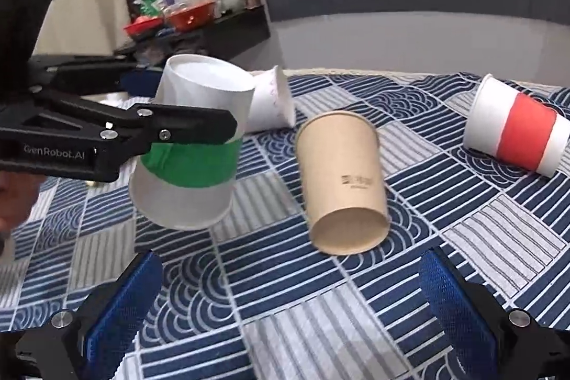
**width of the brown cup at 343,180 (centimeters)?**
5.5 cm

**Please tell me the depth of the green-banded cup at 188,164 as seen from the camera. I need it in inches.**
6.7 in

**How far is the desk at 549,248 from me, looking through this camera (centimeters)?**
16.2 cm

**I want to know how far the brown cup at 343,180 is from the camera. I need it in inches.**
7.5 in

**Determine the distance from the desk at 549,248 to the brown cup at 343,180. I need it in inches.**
6.3 in

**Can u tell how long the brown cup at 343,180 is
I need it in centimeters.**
10.3 cm

